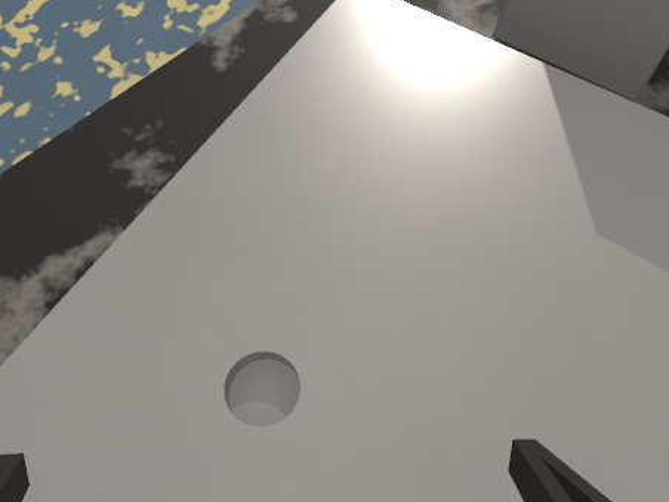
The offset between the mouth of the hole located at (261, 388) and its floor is 5 mm.
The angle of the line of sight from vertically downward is 28°.
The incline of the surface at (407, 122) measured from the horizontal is 0°.
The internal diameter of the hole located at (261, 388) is 16 mm.
